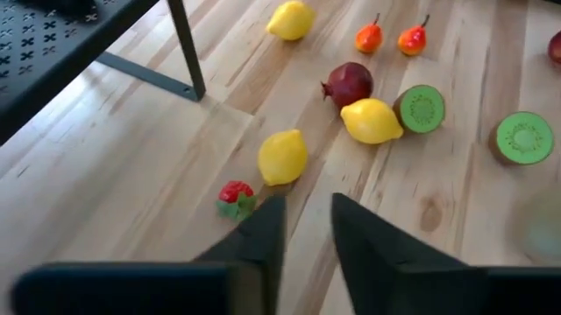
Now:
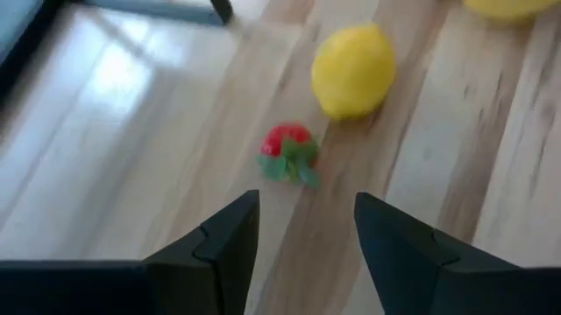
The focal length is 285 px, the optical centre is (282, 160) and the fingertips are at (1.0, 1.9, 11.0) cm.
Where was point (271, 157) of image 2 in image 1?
[226, 203]
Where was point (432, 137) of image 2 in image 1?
[323, 202]
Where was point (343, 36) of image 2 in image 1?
[280, 135]
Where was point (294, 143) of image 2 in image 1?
[244, 196]
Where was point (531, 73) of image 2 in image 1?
[374, 174]
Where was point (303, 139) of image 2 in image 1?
[249, 194]
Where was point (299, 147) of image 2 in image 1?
[246, 199]
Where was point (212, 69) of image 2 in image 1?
[184, 130]
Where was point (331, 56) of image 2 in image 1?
[272, 146]
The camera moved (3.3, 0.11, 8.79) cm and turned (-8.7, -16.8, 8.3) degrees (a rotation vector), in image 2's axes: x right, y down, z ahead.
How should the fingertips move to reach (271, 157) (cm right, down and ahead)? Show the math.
In image 1: (226, 203)
Lens distortion: small
With the camera's turn undone = (226, 203) rotated by (8.7, 16.8, -8.3) degrees = (314, 160)
Disparity in x = 314 − 271 = 43 px
Pixels from centre = 314 − 282 = 32 px
Depth = (focal length × move right − pixels from centre × move ahead) / disparity = (285 × 3.3 − 32 × 8.79) / 43 = (940.5 − 281.28) / 43 = 659.22 / 43 = 15.3 cm
Right of the camera = (x − centre x) × depth / focal length = (271 − 282) × 15.3 / 285 = -0.6 cm
Down from the camera = (y − centre y) × depth / focal length = (157 − 160) × 15.3 / 285 = -0.2 cm
Offset = (right, down, depth) − fingertips = (-0.6, -0.2, 15.3) − (1.0, 1.9, 11.0) = (-1.6, -2.1, 4.3) cm
Between the fingers? no
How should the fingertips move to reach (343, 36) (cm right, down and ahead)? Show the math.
In image 1: (280, 135)
Lens distortion: small
With the camera's turn undone = (280, 135) rotated by (8.7, 16.8, -8.3) degrees = (360, 83)
Disparity in y = 83 − 36 = 47 px
Pixels from centre = 83 − 160 = -77 px
Depth = (focal length × move down − pixels from centre × move ahead) / disparity = (285 × 0.11 − (-77) × 8.79) / 47 = (31.35 − (-676.83)) / 47 = 708.18 / 47 = 15.1 cm
Right of the camera = (x − centre x) × depth / focal length = (343 − 282) × 15.1 / 285 = 3.2 cm
Down from the camera = (y − centre y) × depth / focal length = (36 − 160) × 15.1 / 285 = -6.6 cm
Offset = (right, down, depth) − fingertips = (3.2, -6.6, 15.1) − (1.0, 1.9, 11.0) = (2.2, -8.5, 4.1) cm
Between the fingers? no
